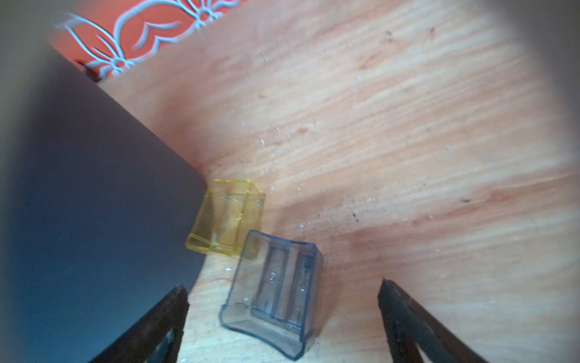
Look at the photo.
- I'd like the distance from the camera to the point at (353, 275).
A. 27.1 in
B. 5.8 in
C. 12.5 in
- B
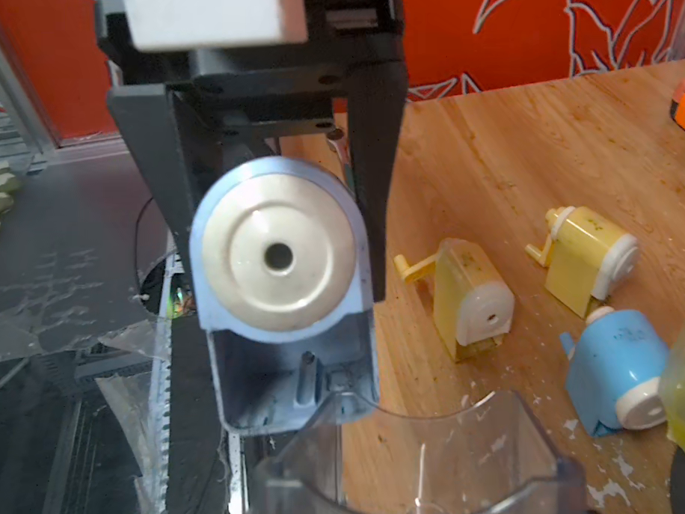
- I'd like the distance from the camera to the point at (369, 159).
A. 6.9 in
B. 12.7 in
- A
